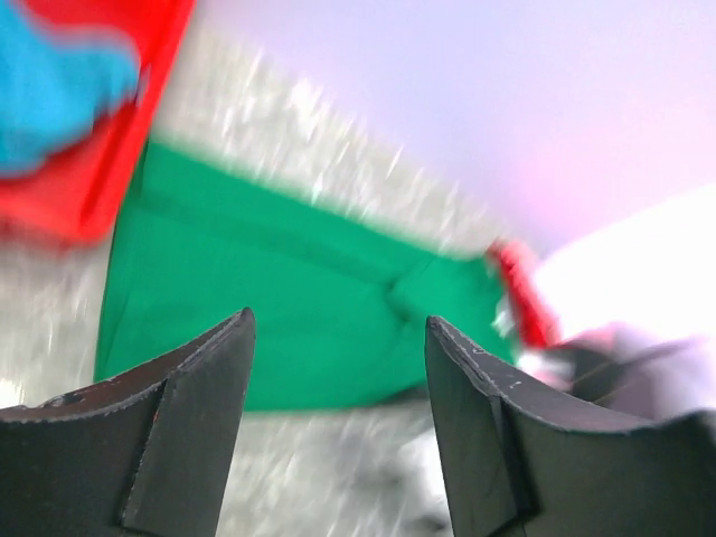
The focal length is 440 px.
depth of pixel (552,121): 72.3 cm
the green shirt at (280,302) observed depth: 49.9 cm
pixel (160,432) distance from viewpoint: 8.0 cm
